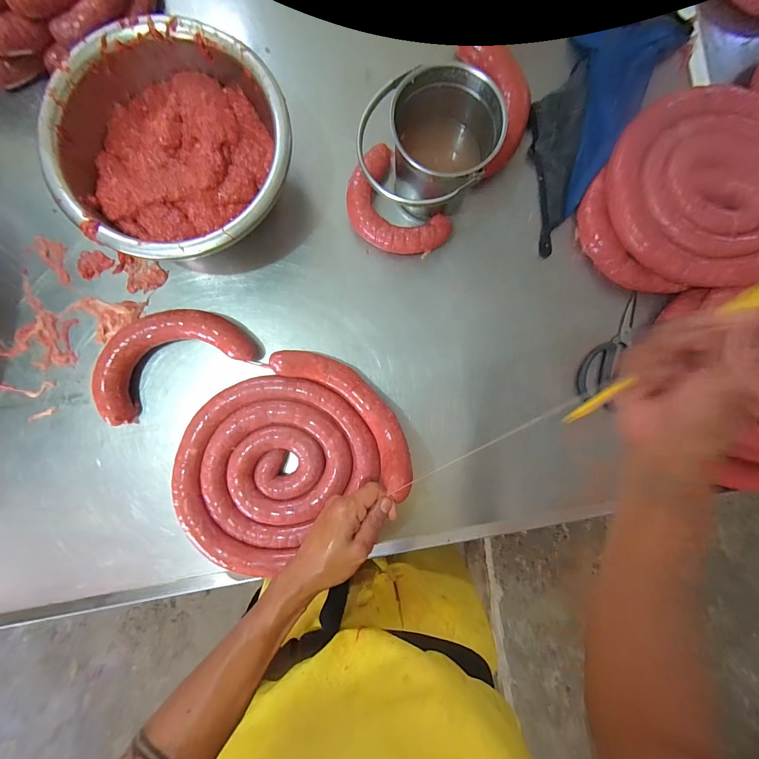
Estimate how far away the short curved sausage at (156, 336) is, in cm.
50.0
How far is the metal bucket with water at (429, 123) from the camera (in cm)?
46.7
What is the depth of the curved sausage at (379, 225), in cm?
52.3
